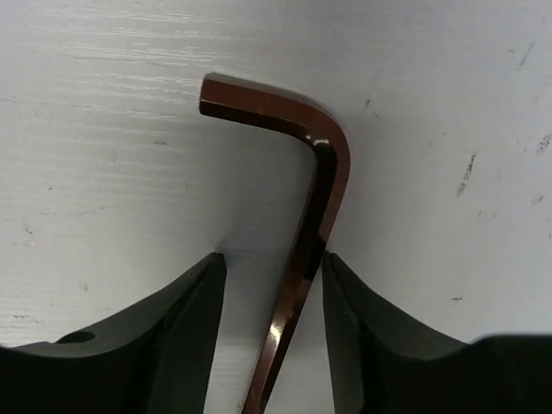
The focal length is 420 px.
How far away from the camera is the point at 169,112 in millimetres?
121

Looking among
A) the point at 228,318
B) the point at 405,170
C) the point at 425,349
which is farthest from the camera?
the point at 228,318

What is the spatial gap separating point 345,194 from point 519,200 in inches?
2.35

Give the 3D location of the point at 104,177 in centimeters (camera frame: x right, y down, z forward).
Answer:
(-5.3, -0.9, 13.2)

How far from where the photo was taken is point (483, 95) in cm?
11.8

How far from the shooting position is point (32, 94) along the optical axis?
0.118 meters

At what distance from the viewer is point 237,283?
15.5 cm

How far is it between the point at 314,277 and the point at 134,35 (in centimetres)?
9.8

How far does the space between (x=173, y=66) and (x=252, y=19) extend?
25 millimetres

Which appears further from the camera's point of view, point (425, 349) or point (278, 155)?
point (278, 155)

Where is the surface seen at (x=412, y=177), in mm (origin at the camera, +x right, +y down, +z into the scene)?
(44, -9, 132)

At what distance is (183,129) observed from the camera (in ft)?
0.405

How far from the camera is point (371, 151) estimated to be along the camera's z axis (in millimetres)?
127

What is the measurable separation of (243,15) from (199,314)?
77 mm

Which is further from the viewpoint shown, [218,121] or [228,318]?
[228,318]

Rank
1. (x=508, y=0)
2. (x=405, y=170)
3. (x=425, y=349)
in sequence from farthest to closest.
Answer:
1. (x=405, y=170)
2. (x=508, y=0)
3. (x=425, y=349)

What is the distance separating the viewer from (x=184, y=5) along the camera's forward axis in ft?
0.349

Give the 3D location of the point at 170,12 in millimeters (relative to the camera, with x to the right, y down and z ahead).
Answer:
(-27, -49, 107)

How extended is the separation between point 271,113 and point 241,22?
0.024 metres

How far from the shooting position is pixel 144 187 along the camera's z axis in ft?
0.439

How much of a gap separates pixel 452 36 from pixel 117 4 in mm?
87

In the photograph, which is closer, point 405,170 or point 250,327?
point 405,170

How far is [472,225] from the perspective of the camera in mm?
142
